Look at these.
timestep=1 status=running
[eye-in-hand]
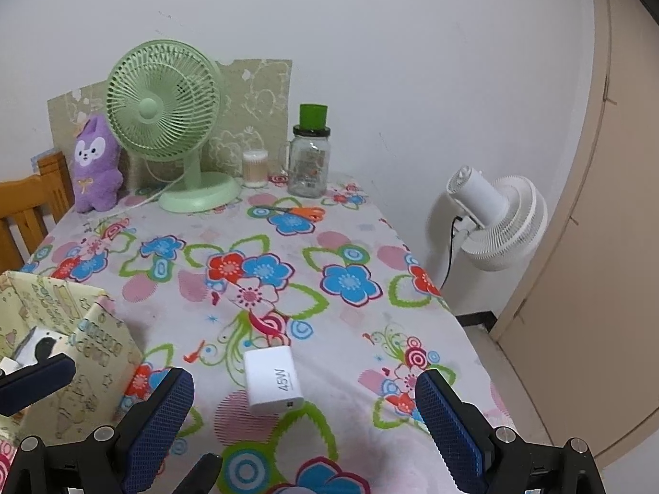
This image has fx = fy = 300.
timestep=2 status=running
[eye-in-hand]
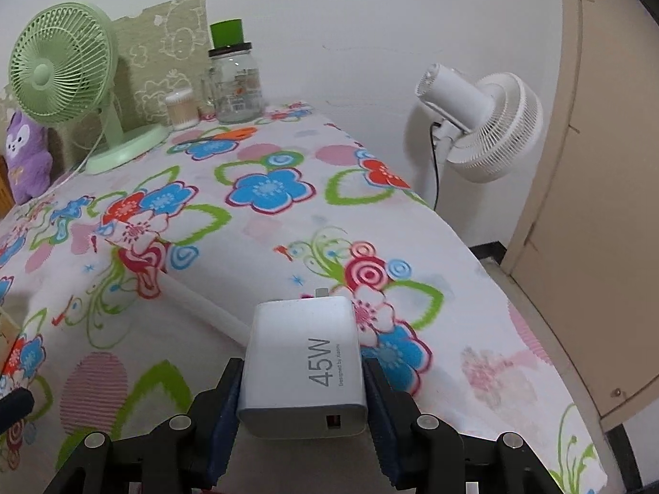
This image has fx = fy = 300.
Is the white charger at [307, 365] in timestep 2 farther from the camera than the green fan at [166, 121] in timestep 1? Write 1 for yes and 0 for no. 0
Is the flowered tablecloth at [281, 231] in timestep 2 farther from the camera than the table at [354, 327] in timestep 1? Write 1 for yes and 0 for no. 0
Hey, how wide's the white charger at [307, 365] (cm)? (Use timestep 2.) 4.3 centimeters
